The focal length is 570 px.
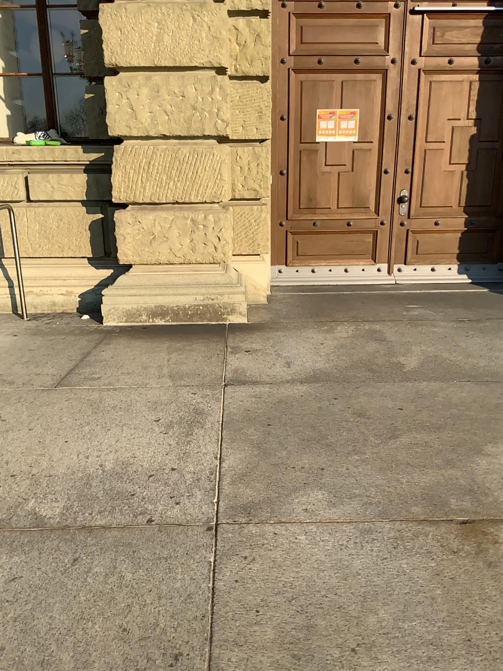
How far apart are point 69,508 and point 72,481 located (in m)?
0.20

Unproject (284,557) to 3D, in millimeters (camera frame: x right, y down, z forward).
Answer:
(116, 770, 1998)

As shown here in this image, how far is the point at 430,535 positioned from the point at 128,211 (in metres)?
3.59

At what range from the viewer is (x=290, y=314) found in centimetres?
488

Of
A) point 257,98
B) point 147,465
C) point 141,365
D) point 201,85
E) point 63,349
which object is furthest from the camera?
point 257,98

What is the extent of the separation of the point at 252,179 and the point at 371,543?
3.43 meters

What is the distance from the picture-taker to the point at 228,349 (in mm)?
4104

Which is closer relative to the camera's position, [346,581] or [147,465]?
[346,581]

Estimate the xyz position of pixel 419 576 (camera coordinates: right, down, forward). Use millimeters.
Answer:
(556, 794, 1902)

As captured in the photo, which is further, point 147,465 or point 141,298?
point 141,298

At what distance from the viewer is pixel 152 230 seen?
4767mm

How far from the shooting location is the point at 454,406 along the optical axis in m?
3.16

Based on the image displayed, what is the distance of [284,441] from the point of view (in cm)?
282

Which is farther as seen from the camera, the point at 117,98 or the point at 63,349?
the point at 117,98

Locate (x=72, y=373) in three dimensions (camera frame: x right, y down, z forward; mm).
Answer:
(-1154, 246, 3677)

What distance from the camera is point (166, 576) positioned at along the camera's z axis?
192 cm

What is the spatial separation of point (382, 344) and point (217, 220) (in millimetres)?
1700

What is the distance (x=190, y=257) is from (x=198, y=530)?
3.02 metres

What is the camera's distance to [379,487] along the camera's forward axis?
2421 mm

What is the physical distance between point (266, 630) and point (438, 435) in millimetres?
1493

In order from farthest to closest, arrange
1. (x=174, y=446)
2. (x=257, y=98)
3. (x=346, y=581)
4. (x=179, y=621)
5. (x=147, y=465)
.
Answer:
1. (x=257, y=98)
2. (x=174, y=446)
3. (x=147, y=465)
4. (x=346, y=581)
5. (x=179, y=621)

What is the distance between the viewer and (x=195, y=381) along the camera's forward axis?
354cm

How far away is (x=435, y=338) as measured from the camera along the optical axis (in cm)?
424
